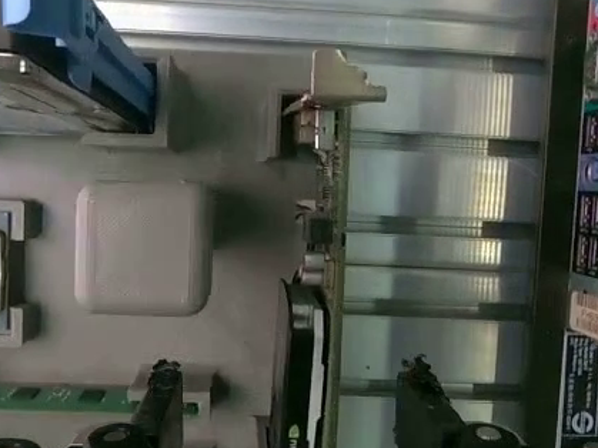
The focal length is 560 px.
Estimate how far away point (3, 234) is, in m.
0.246
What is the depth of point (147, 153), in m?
0.258
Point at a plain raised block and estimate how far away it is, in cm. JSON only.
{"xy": [142, 247], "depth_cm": 11.9}
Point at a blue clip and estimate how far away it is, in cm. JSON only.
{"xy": [73, 20], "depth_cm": 11.4}
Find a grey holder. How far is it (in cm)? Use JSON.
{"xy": [237, 161], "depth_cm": 26.0}
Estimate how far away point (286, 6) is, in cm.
26.3
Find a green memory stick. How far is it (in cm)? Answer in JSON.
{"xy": [10, 397], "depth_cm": 24.4}
